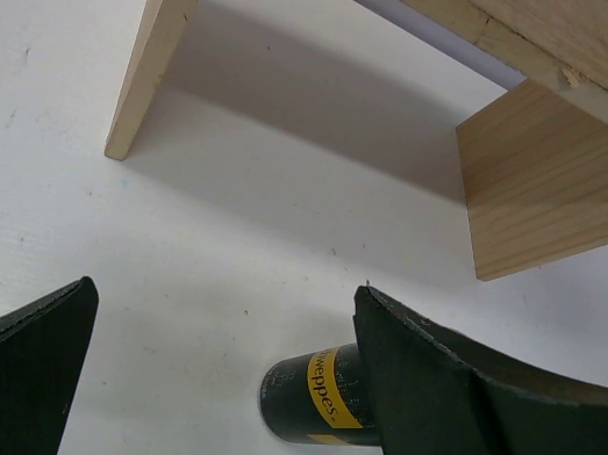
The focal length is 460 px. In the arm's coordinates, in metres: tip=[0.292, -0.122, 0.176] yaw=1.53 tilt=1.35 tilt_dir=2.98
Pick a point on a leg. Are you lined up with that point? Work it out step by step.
Leg: pixel (536, 156)
Where the gripper would land, going straight down: (109, 366)
Offset right in the image ≈ 0.360 m
Offset up in the image ≈ 0.218 m
Image right, in the arm's axes = (cos(yaw), sin(yaw)) = (cos(1.53), sin(1.53)) = (0.041, 0.999)
Image up, in the arm's axes = (-sin(yaw), cos(yaw)) = (-0.999, 0.041)
Move = offset right × image right + offset up × image up = 0.360 × (0.041, 0.999) + 0.218 × (-0.999, 0.041) = (-0.203, 0.369) m
Goal = tip + move = (0.292, -0.122) + (-0.203, 0.369) = (0.089, 0.247) m
Length of the move = √((-0.203)² + 0.369²) = 0.421 m
Lined up (within 0.02 m)? 0.421 ≥ 0.02, so no
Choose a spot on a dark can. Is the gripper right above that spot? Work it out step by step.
Dark can: pixel (314, 402)
Where the gripper would land, going straight down: (109, 366)
Offset right in the image ≈ 0.101 m
Offset up in the image ≈ -0.021 m
Image right, in the arm's axes = (cos(yaw), sin(yaw)) = (cos(1.53), sin(1.53)) = (0.041, 0.999)
Image up, in the arm's axes = (-sin(yaw), cos(yaw)) = (-0.999, 0.041)
Move = offset right × image right + offset up × image up = 0.101 × (0.041, 0.999) + (-0.021) × (-0.999, 0.041) = (0.025, 0.100) m
Goal = tip + move = (0.292, -0.122) + (0.025, 0.100) = (0.317, -0.022) m
Length of the move = √(0.025² + 0.100²) = 0.103 m
Lined up (within 0.02 m)? 0.103 ≥ 0.02, so no
